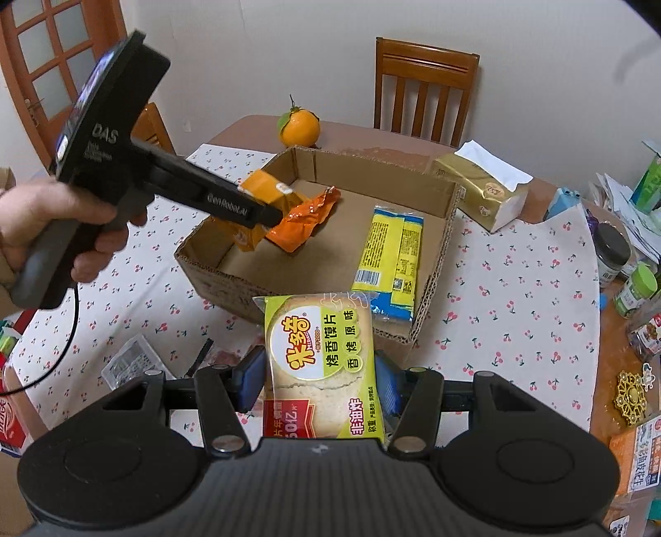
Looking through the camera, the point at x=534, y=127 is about 88 centimetres away.
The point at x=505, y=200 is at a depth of 36 centimetres.
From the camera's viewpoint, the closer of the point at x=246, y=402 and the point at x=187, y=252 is the point at x=246, y=402.
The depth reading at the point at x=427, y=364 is 30 centimetres.
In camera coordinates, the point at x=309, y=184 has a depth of 47 centimetres.
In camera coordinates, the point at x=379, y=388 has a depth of 12 centimetres.
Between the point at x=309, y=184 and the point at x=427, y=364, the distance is 32 centimetres.
